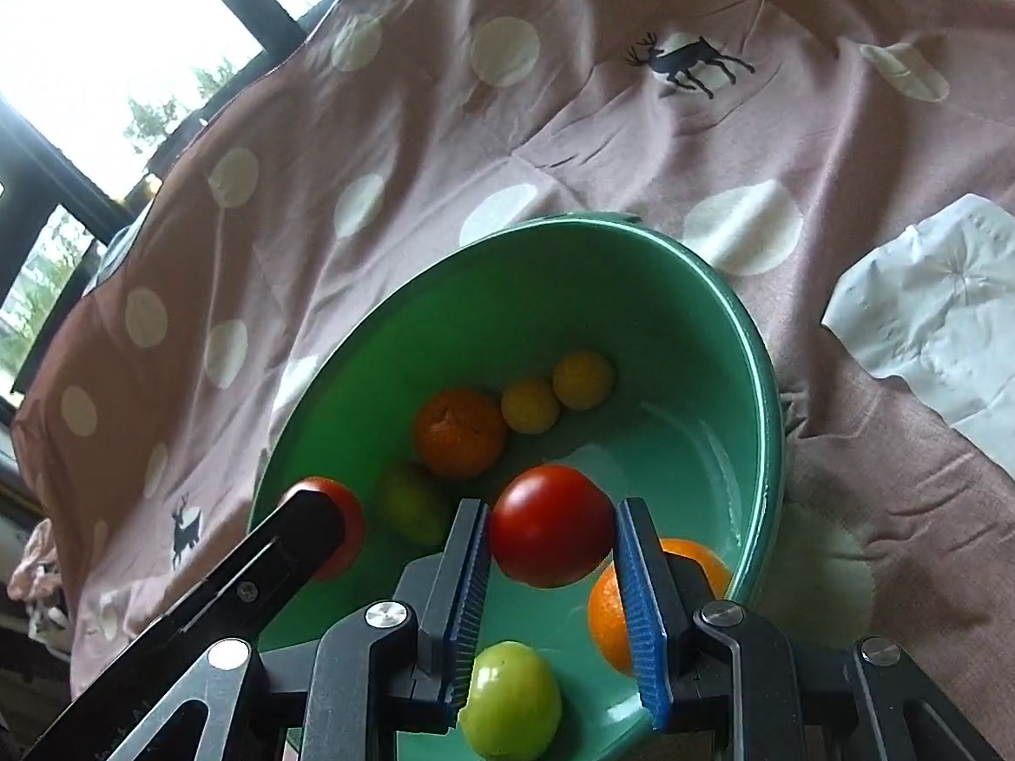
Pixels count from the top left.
[INFO] the tomato @ x=553, y=523 real width: 1 in
[INFO] the tomato @ x=553, y=523 depth from viewpoint: 4 in
[INFO] the cloth @ x=466, y=92 distance to camera: 17 in
[INFO] the green bowl observed depth: 8 in
